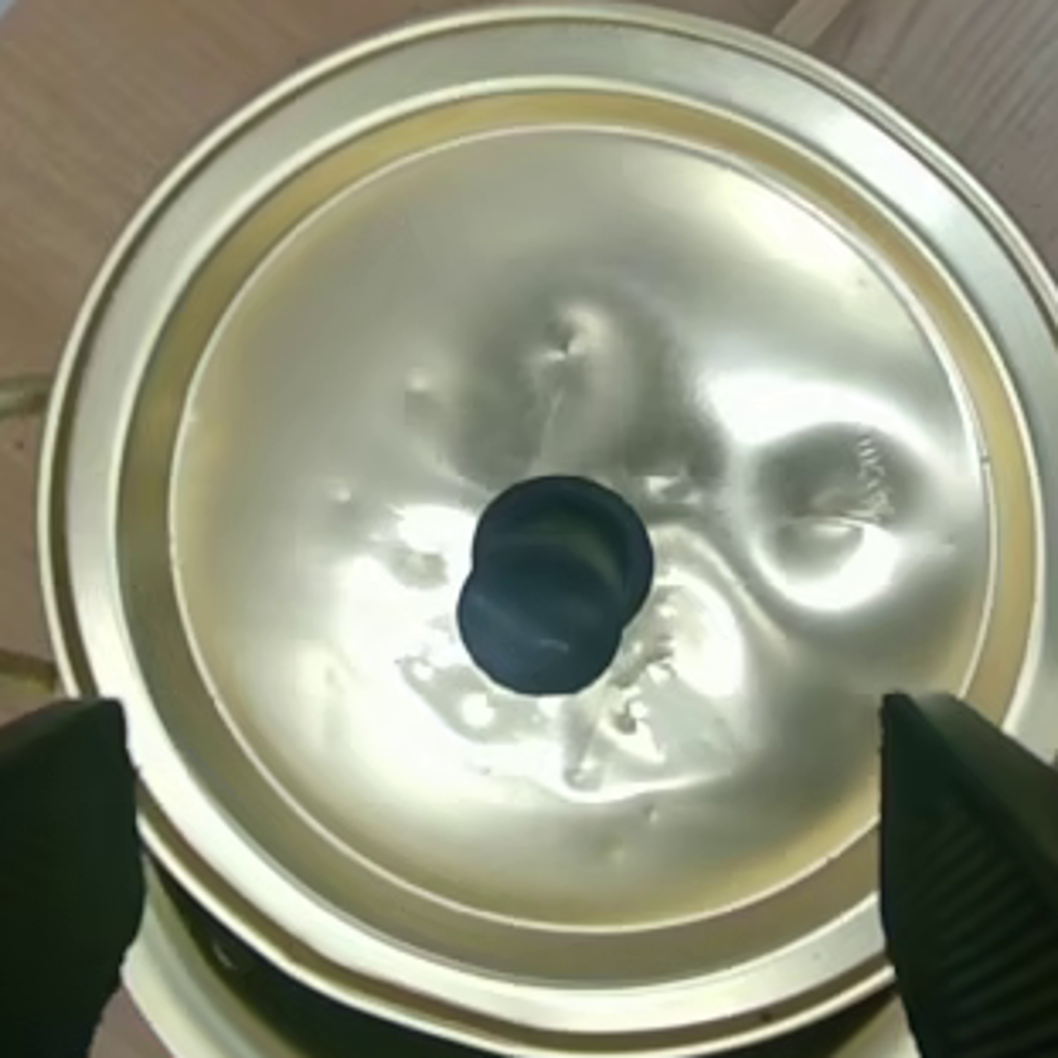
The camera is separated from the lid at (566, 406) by 20.4 centimetres.
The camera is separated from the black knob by 18.1 centimetres.
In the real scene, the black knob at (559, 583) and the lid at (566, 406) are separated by 3.3 centimetres, point to point.
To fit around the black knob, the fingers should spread 2.4 centimetres.
